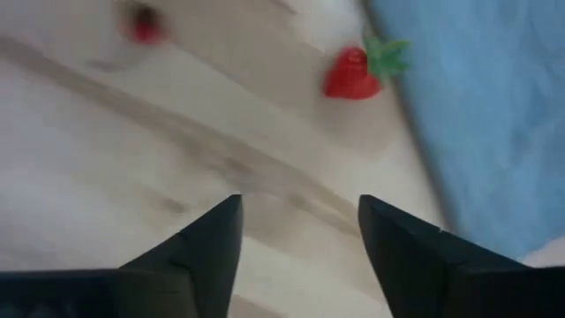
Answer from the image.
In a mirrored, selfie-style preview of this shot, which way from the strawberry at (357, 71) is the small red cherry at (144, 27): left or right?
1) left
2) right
2
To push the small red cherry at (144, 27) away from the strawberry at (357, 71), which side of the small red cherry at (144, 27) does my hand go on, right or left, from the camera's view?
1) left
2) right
2
